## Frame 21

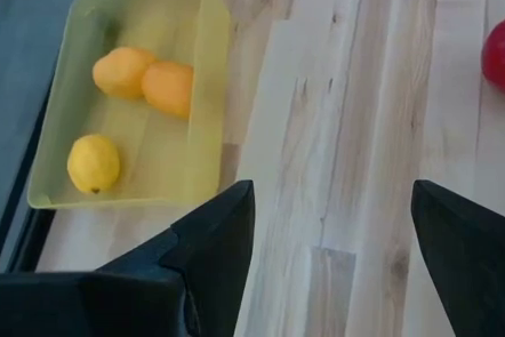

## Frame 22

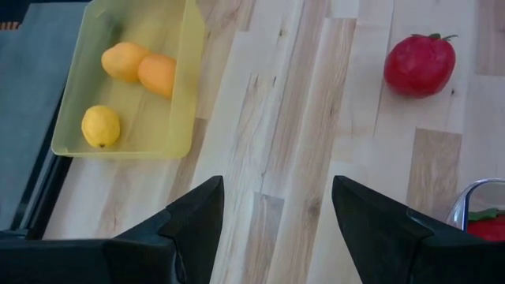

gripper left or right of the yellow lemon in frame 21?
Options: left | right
right

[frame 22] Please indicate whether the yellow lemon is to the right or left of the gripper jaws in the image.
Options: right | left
left

